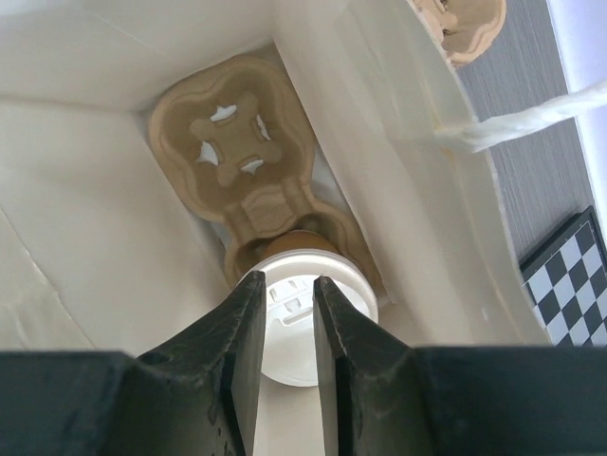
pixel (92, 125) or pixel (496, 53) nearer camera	pixel (92, 125)
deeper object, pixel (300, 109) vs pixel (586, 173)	pixel (586, 173)
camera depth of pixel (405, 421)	43 mm
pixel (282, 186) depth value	312 mm
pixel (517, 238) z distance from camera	521 mm
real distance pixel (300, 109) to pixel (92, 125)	150 mm
